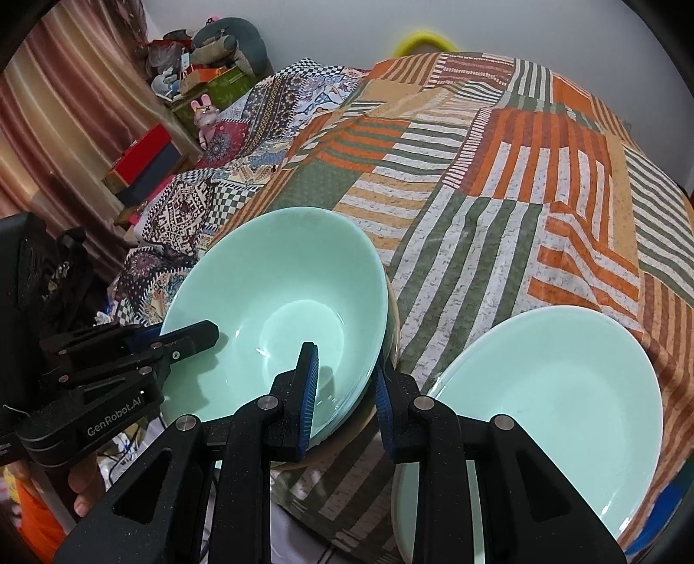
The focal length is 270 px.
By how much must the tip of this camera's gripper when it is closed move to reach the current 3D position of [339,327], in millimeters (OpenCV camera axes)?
(-1, -14, 24)

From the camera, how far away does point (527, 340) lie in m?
0.124

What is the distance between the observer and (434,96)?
1.157ft

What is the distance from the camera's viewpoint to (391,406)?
0.079 meters

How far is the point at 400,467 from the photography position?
0.367ft

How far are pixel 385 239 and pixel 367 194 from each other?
0.063 metres

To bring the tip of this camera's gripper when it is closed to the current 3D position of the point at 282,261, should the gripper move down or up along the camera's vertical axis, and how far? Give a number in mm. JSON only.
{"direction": "up", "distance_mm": 54}

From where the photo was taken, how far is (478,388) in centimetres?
12.3

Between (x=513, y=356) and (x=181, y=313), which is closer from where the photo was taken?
(x=513, y=356)

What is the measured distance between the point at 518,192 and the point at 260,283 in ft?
0.738

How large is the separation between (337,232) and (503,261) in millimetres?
113

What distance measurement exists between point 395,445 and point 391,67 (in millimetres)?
790

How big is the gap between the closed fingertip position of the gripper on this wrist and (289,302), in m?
0.065

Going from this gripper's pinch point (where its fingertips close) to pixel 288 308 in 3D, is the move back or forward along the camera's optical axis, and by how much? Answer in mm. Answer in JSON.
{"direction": "forward", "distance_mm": 47}

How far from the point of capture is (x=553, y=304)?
0.134 m

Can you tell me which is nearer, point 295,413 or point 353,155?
point 295,413

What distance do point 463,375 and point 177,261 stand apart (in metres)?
0.647

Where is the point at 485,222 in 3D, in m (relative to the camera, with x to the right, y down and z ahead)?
(0.109, -0.049, 0.176)

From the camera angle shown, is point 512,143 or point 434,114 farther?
point 434,114

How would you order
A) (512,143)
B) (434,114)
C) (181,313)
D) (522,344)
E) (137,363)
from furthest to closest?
(434,114) → (512,143) → (181,313) → (522,344) → (137,363)

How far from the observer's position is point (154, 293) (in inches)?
18.14

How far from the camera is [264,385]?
154 millimetres

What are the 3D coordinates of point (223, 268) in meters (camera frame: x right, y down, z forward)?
(-0.080, -0.013, 0.172)

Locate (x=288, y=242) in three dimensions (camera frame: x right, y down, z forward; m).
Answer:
(-0.033, -0.029, 0.167)

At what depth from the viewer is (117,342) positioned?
0.421ft

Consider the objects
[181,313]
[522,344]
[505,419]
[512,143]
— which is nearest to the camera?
[505,419]

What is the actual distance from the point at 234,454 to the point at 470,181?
0.863 ft
